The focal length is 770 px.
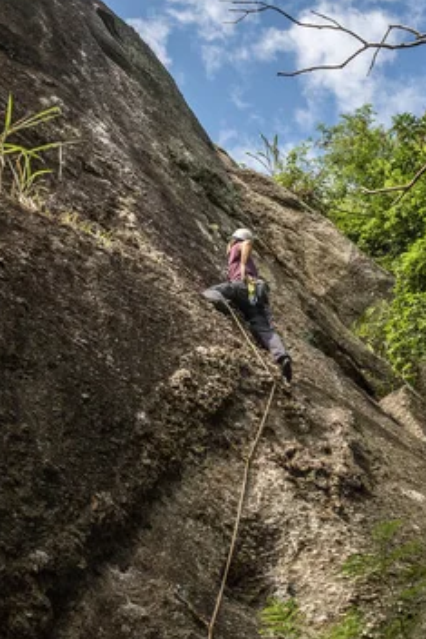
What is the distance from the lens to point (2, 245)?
354 centimetres

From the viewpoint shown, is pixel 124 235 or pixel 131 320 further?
pixel 124 235

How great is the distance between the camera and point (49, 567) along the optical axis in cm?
270

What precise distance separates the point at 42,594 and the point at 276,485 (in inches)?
52.8

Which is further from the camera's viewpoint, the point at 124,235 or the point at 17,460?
the point at 124,235

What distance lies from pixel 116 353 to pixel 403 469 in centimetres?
194

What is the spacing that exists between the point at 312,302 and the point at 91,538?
6.34m

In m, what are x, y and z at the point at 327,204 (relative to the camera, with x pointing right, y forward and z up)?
(2.44, 16.19, 2.46)

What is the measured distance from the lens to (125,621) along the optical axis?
8.96 ft

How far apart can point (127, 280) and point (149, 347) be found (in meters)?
0.51

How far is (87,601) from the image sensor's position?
9.01 feet

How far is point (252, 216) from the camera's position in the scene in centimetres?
1116

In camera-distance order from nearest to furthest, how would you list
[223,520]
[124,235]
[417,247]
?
[223,520] < [124,235] < [417,247]

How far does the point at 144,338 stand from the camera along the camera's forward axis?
12.7 ft

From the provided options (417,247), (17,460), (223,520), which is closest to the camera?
(17,460)

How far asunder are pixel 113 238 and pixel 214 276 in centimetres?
153

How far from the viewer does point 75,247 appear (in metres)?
3.98

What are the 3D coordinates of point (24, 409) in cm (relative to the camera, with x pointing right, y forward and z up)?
(-72, 302, -34)

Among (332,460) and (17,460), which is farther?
(332,460)

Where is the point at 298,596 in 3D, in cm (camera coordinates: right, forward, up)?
(34, 320, -110)

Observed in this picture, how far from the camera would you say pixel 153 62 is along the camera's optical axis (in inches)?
427

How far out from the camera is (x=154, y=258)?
4.91 metres

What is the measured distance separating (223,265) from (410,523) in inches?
129
